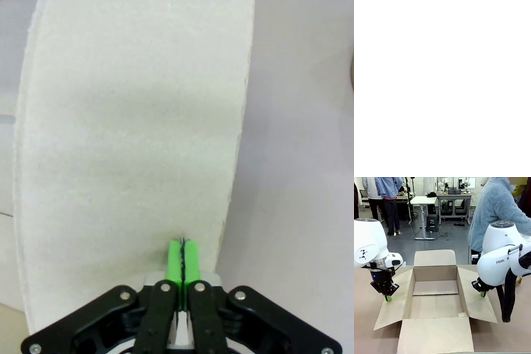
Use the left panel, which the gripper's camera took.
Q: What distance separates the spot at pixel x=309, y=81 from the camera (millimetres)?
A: About 206 millimetres from the camera.
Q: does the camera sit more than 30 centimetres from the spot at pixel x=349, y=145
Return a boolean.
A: false
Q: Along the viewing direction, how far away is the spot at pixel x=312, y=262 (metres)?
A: About 0.238 metres.
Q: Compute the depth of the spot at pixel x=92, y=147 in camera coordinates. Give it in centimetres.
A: Maybe 11.4 centimetres.
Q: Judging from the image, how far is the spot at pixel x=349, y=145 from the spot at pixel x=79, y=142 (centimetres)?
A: Around 23.6 centimetres.
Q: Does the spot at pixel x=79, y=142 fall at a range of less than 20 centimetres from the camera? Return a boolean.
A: true
